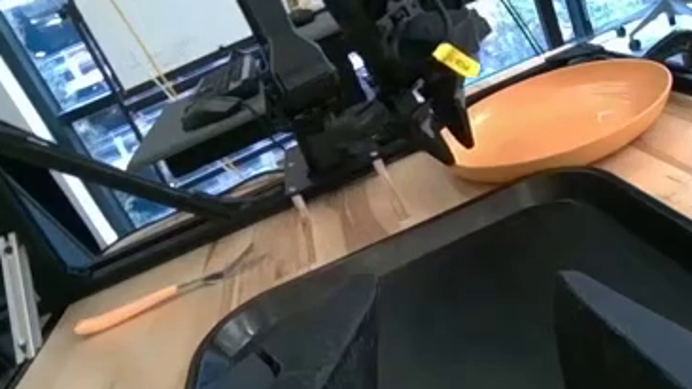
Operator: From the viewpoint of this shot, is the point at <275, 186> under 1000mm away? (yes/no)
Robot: yes
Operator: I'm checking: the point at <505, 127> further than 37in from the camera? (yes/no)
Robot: no
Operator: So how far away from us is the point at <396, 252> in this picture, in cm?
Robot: 52.3cm
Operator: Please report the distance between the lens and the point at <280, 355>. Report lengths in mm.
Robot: 73mm
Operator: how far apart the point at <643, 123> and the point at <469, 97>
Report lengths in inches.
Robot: 13.0in
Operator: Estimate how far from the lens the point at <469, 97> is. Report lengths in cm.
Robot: 82.5cm
